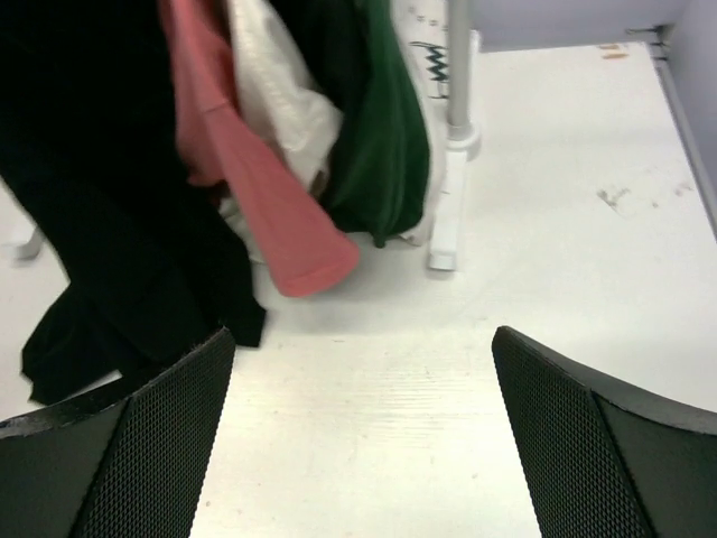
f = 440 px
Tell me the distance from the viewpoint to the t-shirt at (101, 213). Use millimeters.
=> 393
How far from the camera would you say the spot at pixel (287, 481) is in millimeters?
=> 410
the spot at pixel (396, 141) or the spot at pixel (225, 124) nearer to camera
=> spot at pixel (225, 124)
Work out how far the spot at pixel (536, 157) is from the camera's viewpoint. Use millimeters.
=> 536
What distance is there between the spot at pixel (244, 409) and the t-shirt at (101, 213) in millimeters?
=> 229
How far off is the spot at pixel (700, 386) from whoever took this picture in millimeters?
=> 403
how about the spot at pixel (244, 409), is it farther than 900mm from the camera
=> No
